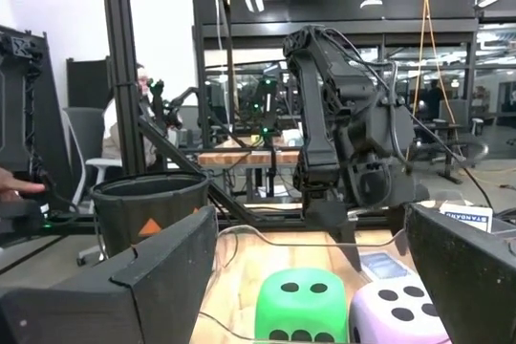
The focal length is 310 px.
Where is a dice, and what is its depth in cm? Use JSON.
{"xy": [302, 313], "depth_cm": 26.2}
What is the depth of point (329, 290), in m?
0.29
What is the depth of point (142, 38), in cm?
345.3
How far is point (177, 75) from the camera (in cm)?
353.5
